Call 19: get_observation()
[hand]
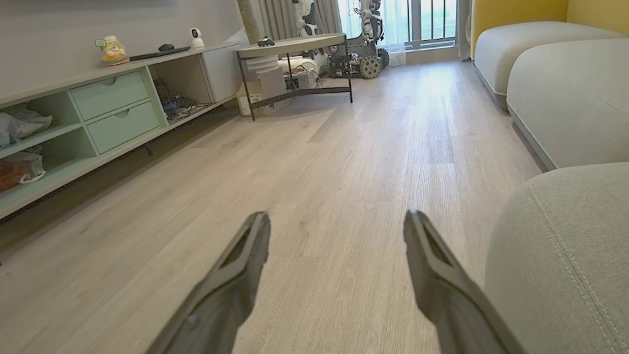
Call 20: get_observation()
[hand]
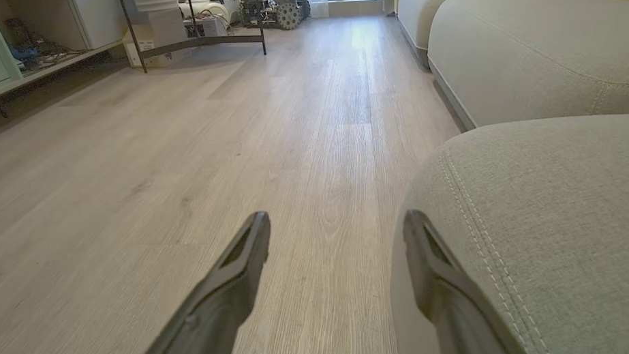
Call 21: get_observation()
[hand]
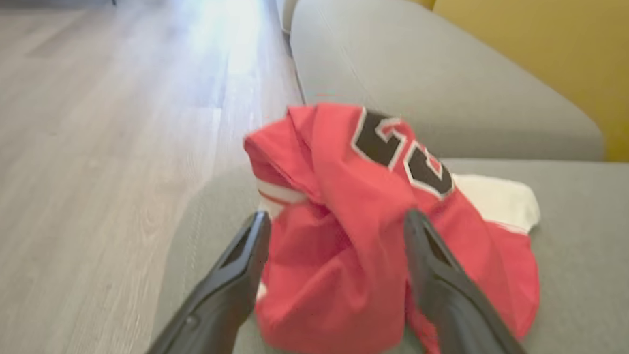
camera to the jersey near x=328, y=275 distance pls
I'd estimate 0.16 m.
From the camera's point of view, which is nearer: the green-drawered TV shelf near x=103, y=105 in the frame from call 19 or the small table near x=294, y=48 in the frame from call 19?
That would be the green-drawered TV shelf.
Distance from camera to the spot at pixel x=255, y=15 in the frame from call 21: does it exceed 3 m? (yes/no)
no
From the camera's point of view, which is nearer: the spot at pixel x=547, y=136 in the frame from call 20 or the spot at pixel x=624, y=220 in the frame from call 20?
The spot at pixel x=624, y=220 in the frame from call 20.
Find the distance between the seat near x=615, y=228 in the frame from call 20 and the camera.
I'd estimate 0.19 m.
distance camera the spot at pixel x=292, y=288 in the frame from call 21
It's roughly 0.19 m from the lens.
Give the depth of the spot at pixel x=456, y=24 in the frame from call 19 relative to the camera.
3.27 m from the camera.
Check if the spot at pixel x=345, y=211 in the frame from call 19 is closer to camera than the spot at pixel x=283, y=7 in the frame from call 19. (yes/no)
yes
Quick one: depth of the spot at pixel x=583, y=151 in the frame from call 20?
Roughly 0.26 m.
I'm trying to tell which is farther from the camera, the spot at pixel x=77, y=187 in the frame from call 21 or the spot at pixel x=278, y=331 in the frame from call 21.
That would be the spot at pixel x=77, y=187 in the frame from call 21.
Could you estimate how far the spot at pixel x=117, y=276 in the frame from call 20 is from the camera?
Maybe 0.70 m.
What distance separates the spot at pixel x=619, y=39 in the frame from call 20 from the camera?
It's roughly 0.54 m from the lens.
